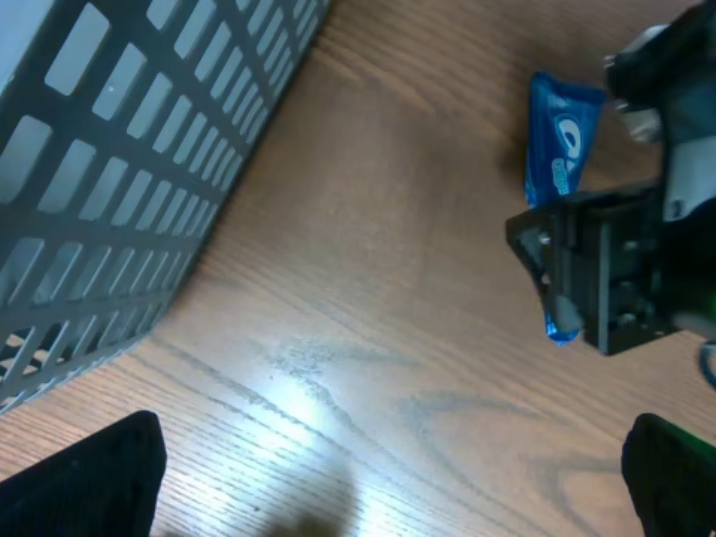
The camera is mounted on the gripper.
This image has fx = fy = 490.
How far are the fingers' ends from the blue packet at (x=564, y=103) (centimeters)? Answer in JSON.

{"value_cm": 30.1}

